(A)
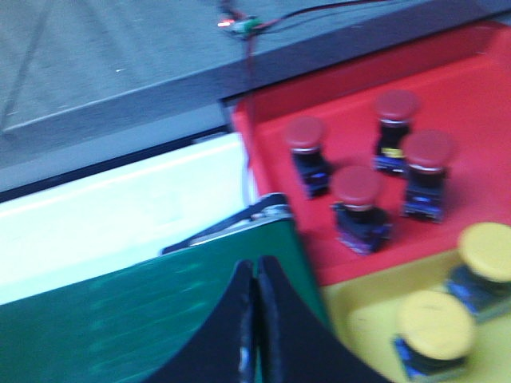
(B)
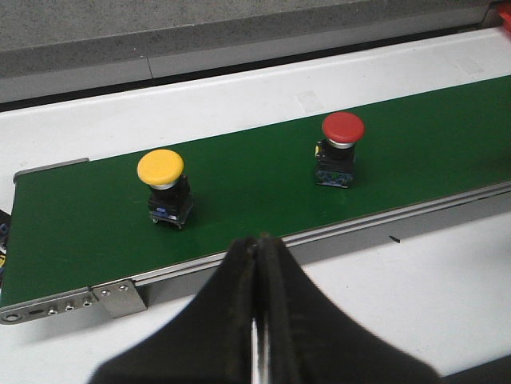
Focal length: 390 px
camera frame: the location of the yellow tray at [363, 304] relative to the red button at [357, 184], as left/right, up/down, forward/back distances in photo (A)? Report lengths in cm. right: 1 / down: 9 / forward: 2
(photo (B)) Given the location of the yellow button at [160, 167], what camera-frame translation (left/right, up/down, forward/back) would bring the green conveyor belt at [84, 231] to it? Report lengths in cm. right: 8 / up: 6 / back: 5
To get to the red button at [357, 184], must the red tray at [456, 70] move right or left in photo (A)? left
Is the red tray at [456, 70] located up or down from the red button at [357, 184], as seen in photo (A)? up
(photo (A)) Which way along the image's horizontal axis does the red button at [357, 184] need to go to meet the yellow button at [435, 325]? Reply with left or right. right
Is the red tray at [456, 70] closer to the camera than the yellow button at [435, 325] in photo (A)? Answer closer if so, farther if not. farther
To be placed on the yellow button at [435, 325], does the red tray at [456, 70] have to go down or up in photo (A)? down
